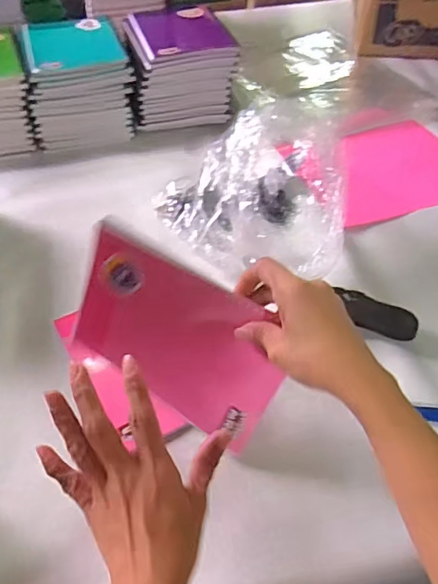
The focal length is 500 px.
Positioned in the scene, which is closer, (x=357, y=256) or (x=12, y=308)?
(x=12, y=308)

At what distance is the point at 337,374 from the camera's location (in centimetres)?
34.0

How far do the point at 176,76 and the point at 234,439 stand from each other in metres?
0.608

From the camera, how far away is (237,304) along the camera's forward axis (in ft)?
1.328

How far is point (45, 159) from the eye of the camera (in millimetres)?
846

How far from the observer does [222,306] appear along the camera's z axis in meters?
0.412

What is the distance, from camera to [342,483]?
43.6 cm

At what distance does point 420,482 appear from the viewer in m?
0.324

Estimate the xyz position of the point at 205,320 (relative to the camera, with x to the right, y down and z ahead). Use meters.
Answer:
(-0.011, 0.025, 0.425)

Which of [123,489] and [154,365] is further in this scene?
[154,365]

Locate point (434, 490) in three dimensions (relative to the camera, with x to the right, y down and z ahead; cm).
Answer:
(14.0, 12.9, 31.9)

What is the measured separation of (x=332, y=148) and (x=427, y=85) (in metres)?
0.509

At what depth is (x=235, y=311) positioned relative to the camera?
1.341ft

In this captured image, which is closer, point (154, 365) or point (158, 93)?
point (154, 365)

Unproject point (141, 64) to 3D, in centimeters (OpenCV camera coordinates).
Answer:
(-12.2, -35.6, 79.7)

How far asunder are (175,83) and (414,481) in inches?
27.69

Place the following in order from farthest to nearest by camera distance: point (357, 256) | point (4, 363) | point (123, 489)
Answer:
1. point (357, 256)
2. point (4, 363)
3. point (123, 489)

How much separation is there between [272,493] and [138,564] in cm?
16.1

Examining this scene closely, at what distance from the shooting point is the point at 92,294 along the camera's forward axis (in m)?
0.460

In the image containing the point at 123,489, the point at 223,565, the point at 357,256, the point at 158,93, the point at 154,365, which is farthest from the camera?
the point at 158,93

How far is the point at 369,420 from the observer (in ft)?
1.107

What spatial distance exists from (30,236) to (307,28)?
0.914 m

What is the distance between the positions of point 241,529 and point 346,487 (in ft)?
0.326
